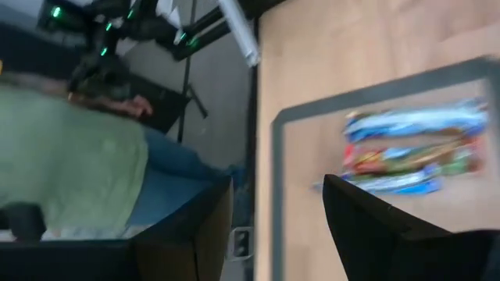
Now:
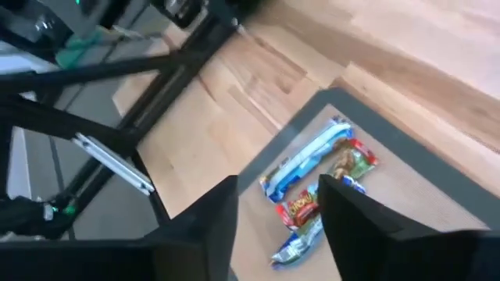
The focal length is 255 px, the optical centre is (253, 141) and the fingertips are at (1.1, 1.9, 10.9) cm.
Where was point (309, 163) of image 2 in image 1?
[406, 129]
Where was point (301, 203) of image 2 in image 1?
[372, 157]
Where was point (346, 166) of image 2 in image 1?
[442, 156]
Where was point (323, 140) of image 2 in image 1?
[440, 116]
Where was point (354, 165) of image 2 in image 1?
[450, 161]
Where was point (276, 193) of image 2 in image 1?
[354, 134]
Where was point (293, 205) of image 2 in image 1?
[361, 155]
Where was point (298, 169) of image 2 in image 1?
[392, 128]
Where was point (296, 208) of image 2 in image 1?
[363, 158]
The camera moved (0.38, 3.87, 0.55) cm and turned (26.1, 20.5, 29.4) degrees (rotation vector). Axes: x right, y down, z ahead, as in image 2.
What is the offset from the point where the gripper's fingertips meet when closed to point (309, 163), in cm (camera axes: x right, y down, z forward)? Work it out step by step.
Same point in image 1: (406, 129)
Lens distortion: small
Without the rotation = (406, 129) rotated by (-26.1, -20.5, -29.4) degrees = (310, 194)
Parallax in y = 194 - 163 = 31 px
Pixels from centre = 194 - 141 = 53 px
Depth = (focal length × move down - pixels from centre × move ahead) / parallax = (255 × 3.87 - 53 × 0.55) / 31 = (986.85 - 29.15) / 31 = 957.7 / 31 = 30.9 cm
Right of the camera = (x - centre x) × depth / focal length = (309 - 253) × 30.9 / 255 = 6.8 cm
Down from the camera = (y - centre y) × depth / focal length = (163 - 141) × 30.9 / 255 = 2.7 cm
Offset = (right, down, depth) - fingertips = (6.8, 2.7, 30.9) - (1.1, 1.9, 10.9) = (5.7, 0.8, 20.0) cm
Between the fingers? no
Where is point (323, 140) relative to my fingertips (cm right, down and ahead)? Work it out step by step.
Same point in image 1: (440, 116)
Lens distortion: small
Without the rotation = (440, 116) rotated by (-26.1, -20.5, -29.4) degrees = (324, 171)
Parallax in y = 171 - 140 = 31 px
Pixels from centre = 171 - 141 = 30 px
Depth = (focal length × move down - pixels from centre × move ahead) / parallax = (255 × 3.87 - 30 × 0.55) / 31 = (986.85 - 16.5) / 31 = 970.35 / 31 = 31.3 cm
Right of the camera = (x - centre x) × depth / focal length = (323 - 253) × 31.3 / 255 = 8.6 cm
Down from the camera = (y - centre y) × depth / focal length = (140 - 141) × 31.3 / 255 = -0.1 cm
Offset = (right, down, depth) - fingertips = (8.6, -0.1, 31.3) - (1.1, 1.9, 10.9) = (7.5, -2.0, 20.4) cm
Between the fingers? no
